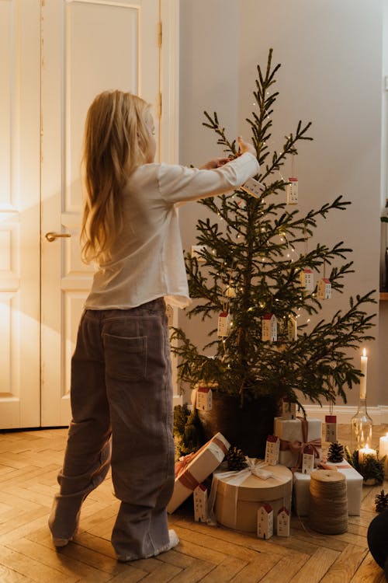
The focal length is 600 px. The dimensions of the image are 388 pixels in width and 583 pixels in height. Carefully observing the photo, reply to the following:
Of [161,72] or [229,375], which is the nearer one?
[229,375]

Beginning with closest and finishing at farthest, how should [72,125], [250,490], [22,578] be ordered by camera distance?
1. [22,578]
2. [250,490]
3. [72,125]

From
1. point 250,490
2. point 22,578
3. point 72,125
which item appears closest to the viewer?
point 22,578

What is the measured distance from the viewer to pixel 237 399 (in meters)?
2.36

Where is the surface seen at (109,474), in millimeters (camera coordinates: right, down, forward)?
(-386, 838, 2756)

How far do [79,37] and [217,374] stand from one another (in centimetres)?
213

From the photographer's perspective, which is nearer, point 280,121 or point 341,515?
point 341,515

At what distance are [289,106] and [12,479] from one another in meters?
2.53

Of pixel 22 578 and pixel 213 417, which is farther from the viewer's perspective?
pixel 213 417

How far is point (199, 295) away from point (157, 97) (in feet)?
4.94

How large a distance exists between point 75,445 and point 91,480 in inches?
6.2

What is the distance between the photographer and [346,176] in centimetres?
357

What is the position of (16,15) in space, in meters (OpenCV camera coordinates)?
(-0.96, -1.50, 3.27)

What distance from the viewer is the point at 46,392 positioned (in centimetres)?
337

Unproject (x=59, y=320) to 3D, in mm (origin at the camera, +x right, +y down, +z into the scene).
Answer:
(-754, 163, 3367)

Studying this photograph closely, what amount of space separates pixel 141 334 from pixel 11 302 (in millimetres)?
1722

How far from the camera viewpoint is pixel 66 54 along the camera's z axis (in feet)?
10.9

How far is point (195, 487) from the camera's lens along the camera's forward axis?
221 centimetres

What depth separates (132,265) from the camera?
1835mm

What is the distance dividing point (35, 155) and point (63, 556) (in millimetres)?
2180

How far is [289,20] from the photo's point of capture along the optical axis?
3.54 metres

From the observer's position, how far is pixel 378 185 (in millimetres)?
3551

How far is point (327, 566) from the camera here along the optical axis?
6.14ft
